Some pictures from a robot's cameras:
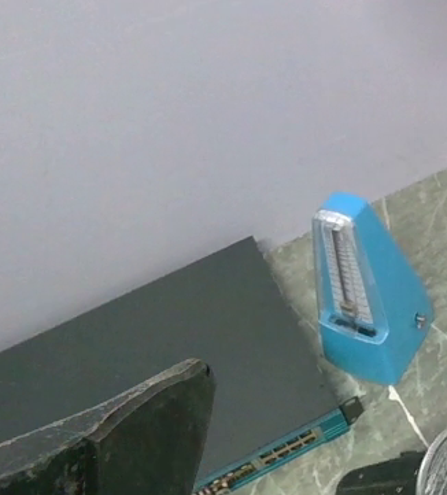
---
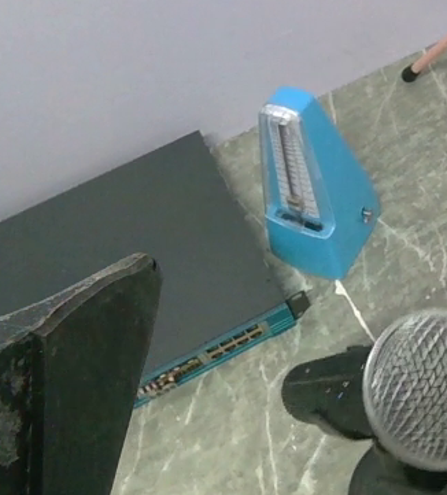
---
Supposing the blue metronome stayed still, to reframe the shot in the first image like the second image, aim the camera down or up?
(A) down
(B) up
A

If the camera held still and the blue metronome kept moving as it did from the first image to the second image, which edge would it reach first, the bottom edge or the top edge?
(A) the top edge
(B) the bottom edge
A

